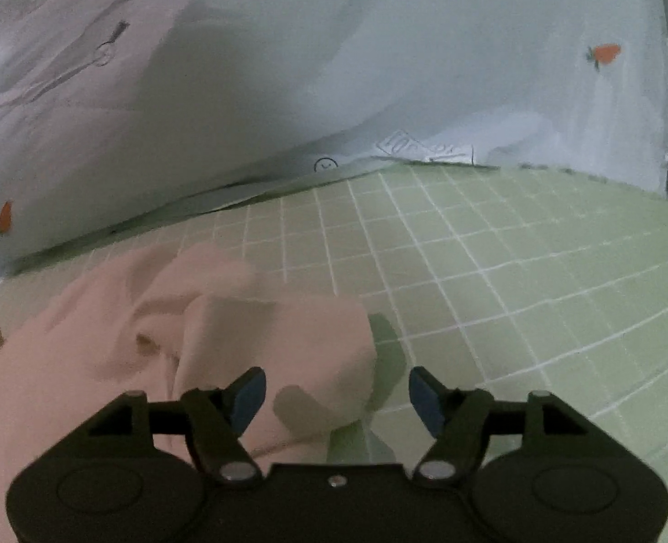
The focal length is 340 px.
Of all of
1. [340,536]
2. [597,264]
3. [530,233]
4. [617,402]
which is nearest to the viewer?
[340,536]

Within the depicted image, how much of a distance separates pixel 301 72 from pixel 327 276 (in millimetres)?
202

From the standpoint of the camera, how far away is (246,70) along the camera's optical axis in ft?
0.895

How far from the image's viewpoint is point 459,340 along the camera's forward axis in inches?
7.63

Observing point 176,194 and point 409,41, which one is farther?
point 176,194

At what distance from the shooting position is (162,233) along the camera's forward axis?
34.7cm

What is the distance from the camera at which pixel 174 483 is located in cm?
4.6

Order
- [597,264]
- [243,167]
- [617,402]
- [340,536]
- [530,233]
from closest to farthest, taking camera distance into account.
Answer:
[340,536] < [617,402] < [597,264] < [530,233] < [243,167]

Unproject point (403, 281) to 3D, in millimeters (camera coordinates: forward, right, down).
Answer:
(238, 49, 7)

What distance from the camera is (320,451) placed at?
152 millimetres

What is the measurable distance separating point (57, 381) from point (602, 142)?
64.7 centimetres

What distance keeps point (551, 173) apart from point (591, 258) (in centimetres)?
15.9

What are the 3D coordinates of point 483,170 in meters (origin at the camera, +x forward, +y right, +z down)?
(0.348, 0.170, -0.118)

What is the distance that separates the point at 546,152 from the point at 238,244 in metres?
0.371

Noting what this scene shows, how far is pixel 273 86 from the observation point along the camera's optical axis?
0.291m

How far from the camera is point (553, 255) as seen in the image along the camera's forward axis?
0.235 m

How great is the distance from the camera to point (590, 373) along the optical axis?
0.156 metres

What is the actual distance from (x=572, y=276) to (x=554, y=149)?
0.216 meters

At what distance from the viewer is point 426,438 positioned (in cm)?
15.2

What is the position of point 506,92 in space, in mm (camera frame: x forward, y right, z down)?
(316, 199, -212)

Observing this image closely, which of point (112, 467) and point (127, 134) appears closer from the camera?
point (112, 467)

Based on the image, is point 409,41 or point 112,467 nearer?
point 112,467

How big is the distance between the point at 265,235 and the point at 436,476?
0.278 meters
